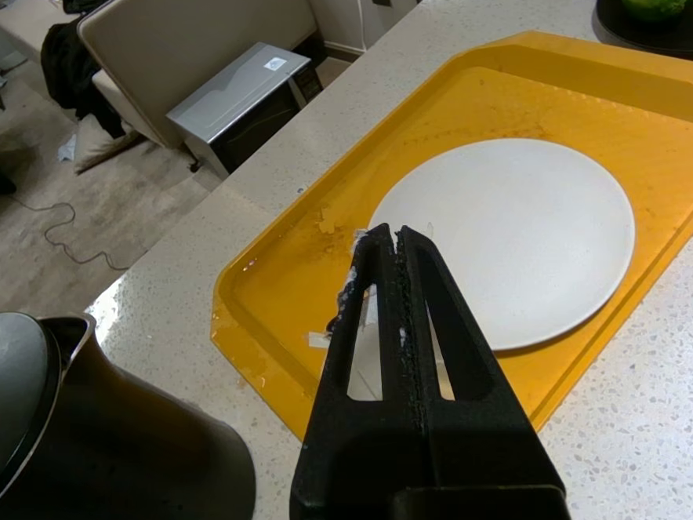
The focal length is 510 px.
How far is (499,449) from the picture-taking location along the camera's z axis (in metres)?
0.074

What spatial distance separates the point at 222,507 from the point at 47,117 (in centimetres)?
281.7

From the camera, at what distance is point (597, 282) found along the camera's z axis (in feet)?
1.108

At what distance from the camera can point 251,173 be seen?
1.826ft

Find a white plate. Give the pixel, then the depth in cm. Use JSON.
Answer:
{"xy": [518, 228], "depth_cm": 39.0}

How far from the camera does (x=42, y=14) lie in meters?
2.348

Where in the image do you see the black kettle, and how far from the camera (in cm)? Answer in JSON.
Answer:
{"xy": [1, 431], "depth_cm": 21.6}

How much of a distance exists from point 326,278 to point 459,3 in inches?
16.44

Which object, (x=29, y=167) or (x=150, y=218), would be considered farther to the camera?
(x=29, y=167)

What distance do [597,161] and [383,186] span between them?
7.33 inches

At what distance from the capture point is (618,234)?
353 millimetres

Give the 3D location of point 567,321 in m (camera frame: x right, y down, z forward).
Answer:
(0.145, 0.041, 0.327)

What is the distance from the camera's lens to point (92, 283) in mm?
1689

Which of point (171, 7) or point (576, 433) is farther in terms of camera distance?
point (171, 7)

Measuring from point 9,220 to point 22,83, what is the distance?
1.298 meters

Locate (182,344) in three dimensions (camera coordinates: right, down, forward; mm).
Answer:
(-147, 76, 447)

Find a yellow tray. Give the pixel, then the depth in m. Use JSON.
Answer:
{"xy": [667, 143], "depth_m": 0.407}

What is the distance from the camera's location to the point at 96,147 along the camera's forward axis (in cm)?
210.5

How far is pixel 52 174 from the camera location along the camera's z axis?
2.194 metres
